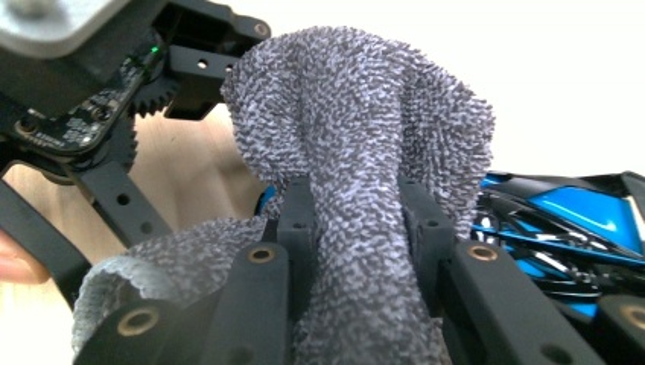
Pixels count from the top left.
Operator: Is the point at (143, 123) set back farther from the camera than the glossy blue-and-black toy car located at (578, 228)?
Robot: yes
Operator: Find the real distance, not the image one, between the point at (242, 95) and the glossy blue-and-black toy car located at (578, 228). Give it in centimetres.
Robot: 11.7 cm
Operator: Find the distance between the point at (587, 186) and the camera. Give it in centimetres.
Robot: 11.9 cm
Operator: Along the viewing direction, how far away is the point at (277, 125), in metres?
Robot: 0.087 m
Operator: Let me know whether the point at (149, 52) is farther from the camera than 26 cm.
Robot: no
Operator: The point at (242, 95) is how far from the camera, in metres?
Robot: 0.088 m
